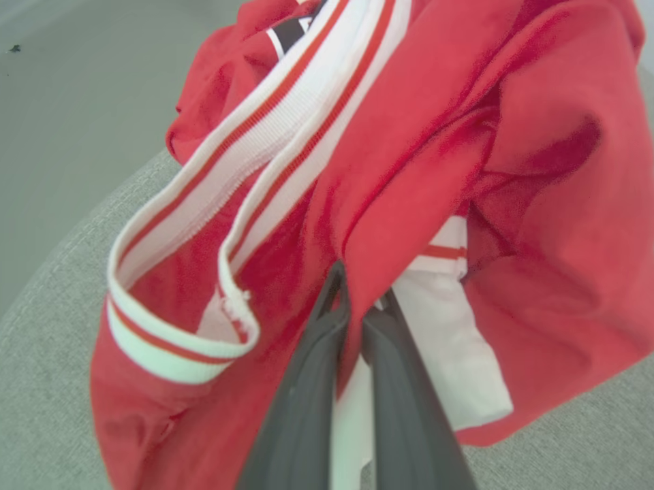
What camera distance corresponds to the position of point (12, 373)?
0.516 ft

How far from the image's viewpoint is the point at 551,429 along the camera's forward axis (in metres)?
0.152

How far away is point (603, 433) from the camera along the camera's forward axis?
152 millimetres

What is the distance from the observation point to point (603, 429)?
0.501 ft

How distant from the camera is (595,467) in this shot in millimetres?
148

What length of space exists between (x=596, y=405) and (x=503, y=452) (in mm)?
60

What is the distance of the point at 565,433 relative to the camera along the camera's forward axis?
0.152 meters

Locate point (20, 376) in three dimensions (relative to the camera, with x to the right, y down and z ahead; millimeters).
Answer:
(-148, 63, 157)

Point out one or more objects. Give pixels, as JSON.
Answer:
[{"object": "garment", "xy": [528, 203]}]

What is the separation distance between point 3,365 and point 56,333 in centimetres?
2.8

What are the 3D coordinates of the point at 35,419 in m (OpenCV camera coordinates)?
(-0.138, 0.083, 0.153)

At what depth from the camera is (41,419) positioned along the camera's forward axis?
0.153 m

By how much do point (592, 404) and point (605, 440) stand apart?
20 mm

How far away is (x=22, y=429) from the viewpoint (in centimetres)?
15.3
